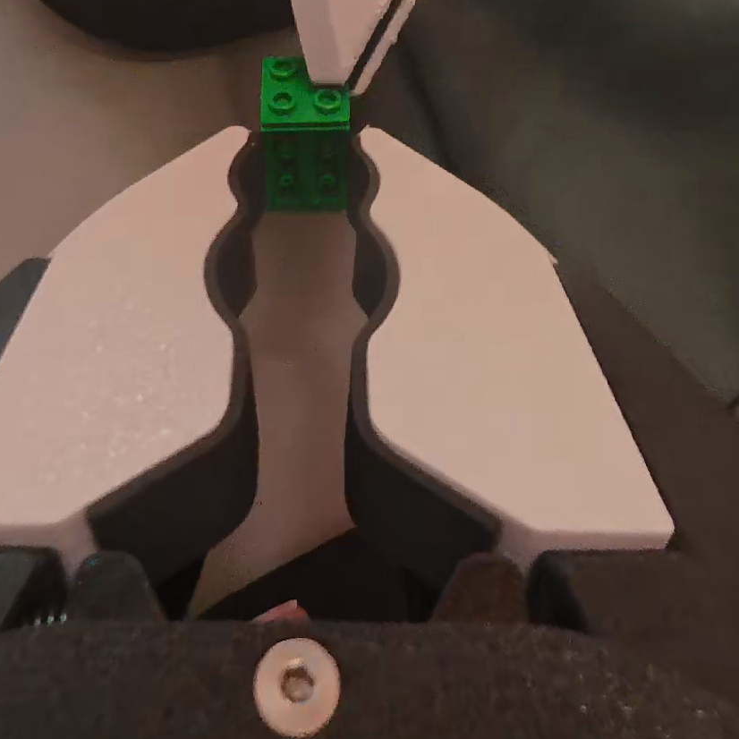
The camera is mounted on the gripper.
> What's the z-distance of pixel 271,2 from the camera?
Options: 0.496 m | 0.912 m | 0.270 m | 1.675 m
0.270 m
> If I'm looking through this camera, how far away is pixel 701,341?
Options: 0.453 m | 0.128 m | 0.854 m | 0.241 m
0.241 m
> In terms of depth, which comes first from the camera: pixel 313,12 or pixel 466,538?
Options: pixel 466,538 | pixel 313,12
pixel 466,538
> Measure how far pixel 466,538 and pixel 313,12 are from each other.
Options: 0.084 m | 0.179 m
0.084 m
> How far does the camera sit from pixel 553,718?
Options: 0.018 m | 0.056 m | 0.038 m | 0.026 m
0.056 m
> Could you tell me how far apart pixel 716,361 and pixel 553,718 really are?
Options: 0.292 m | 0.207 m | 0.412 m | 0.581 m
0.207 m
